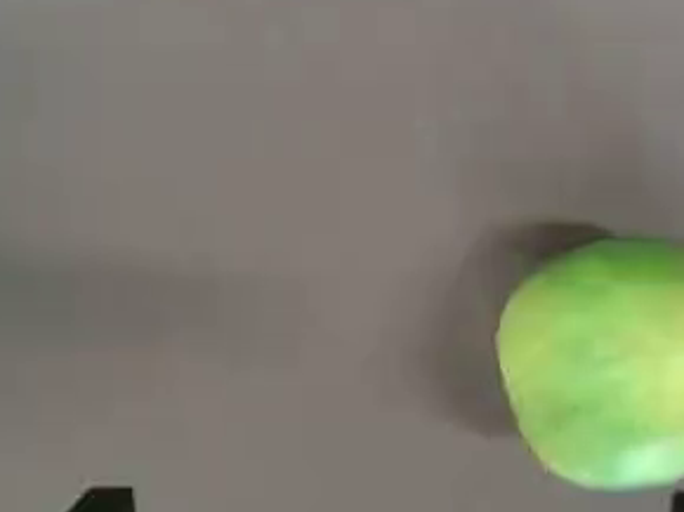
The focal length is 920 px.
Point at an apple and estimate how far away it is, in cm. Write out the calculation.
Pixel: (623, 362)
Opposite edges: (578, 246), (658, 486)
Size in the image = sqrt((658 - 578)^2 + (486 - 246)^2) = 253 px
Real size ≈ 7.8 cm
Depth = focal length * real size / size in the image = 920 * 7.8 / 253 = 28.4 cm
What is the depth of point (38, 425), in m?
0.327
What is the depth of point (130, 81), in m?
0.301
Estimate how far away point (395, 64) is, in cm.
30.7
